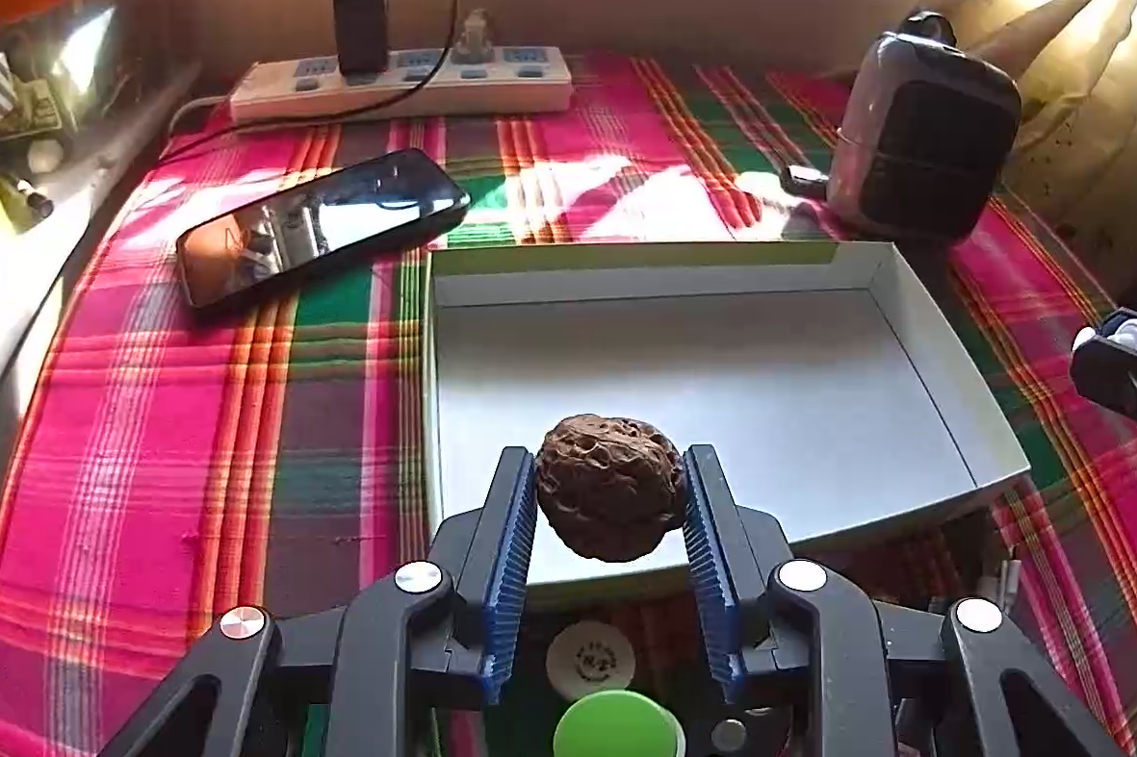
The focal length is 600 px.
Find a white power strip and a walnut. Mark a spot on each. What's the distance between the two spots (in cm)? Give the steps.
White power strip: at (528, 77), depth ≈ 39.9 cm
Walnut: at (607, 476), depth ≈ 10.3 cm
Offset in the image plane ≈ 20.5 cm
Depth offset = 39.9 - 10.3 = 29.6 cm
Total distance = √(offset in the image plane² + depth offset²) = √(20.5² + 29.6²) = 36.0 cm
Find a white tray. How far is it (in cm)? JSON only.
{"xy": [843, 407], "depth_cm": 25.8}
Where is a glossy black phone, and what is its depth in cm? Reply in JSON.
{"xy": [389, 203], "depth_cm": 30.1}
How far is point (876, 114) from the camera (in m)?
0.305
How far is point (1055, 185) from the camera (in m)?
0.619
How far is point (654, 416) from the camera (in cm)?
24.1
